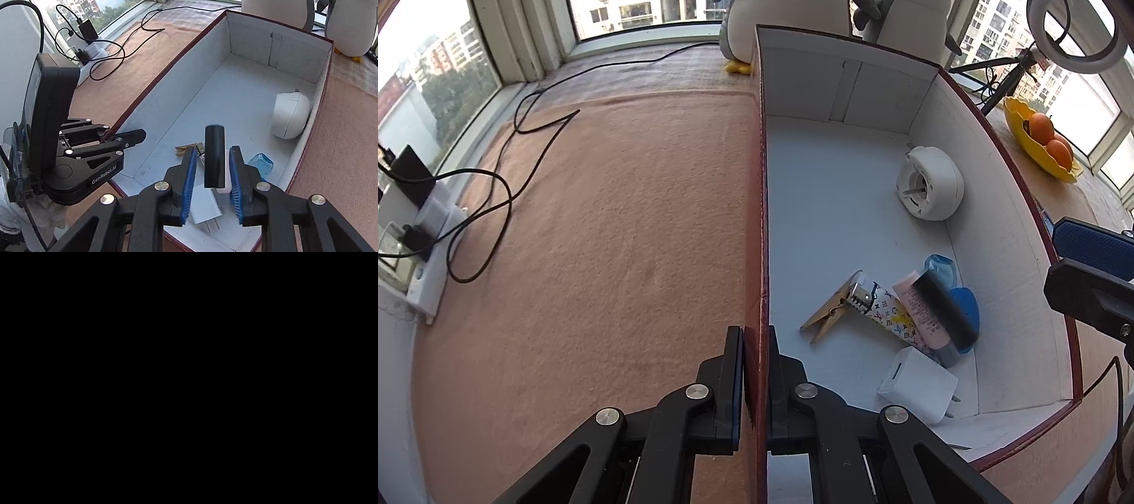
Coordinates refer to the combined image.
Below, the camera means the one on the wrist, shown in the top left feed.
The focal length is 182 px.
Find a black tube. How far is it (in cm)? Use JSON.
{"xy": [215, 161], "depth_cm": 11.6}
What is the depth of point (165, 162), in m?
0.255
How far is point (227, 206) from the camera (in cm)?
20.9
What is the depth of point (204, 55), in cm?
28.3
